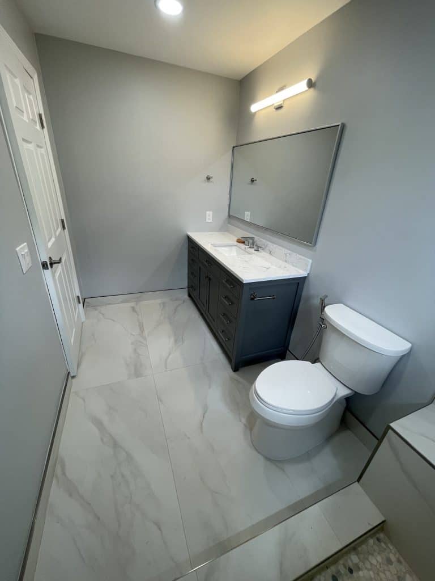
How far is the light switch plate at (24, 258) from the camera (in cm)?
115.8
